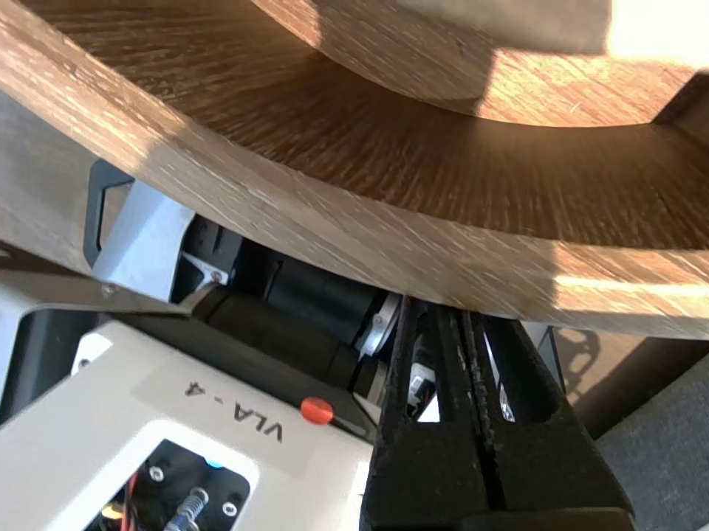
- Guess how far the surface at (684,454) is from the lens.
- approx. 55.8 cm
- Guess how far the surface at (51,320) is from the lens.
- approx. 30.9 cm
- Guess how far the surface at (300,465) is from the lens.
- approx. 27.3 cm
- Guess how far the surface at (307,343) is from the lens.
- approx. 42.8 cm
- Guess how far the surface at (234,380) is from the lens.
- approx. 31.2 cm
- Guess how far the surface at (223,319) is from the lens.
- approx. 41.2 cm
